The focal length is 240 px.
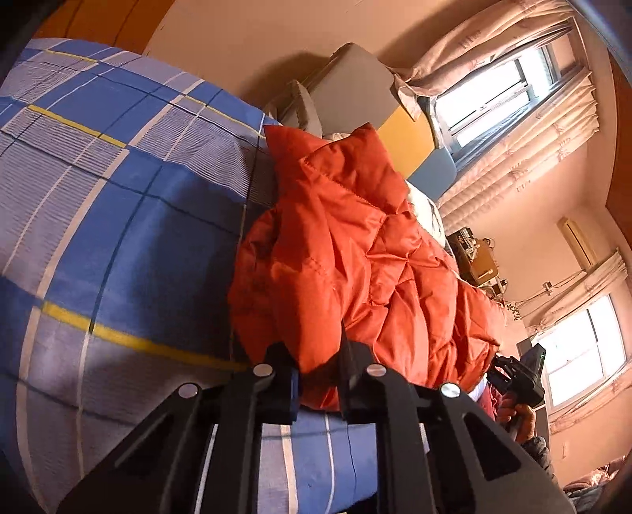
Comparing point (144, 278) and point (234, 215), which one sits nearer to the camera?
point (144, 278)

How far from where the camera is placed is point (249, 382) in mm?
73

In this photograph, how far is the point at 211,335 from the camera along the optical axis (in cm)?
14.9

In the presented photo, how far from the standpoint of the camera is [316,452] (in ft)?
0.49

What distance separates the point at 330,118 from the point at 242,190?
0.84m

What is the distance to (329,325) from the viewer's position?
0.10 m

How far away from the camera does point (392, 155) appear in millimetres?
1100

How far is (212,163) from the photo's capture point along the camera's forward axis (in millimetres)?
231

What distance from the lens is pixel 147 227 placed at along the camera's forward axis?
0.15 metres

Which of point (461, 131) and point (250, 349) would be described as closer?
point (250, 349)

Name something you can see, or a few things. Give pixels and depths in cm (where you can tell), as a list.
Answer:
- blue plaid cover [118,222]: 13.1 cm
- orange quilted puffer jacket [355,253]

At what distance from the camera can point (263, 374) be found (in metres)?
0.08

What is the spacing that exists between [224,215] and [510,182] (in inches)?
90.70

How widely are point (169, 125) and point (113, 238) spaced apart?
16.7 cm

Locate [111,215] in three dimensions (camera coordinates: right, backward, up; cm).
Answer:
(-14.5, -12.8, 3.7)

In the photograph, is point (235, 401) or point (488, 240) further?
point (488, 240)

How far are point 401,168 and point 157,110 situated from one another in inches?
48.65

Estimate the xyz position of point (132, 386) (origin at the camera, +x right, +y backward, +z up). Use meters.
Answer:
(-0.100, -0.095, -0.066)
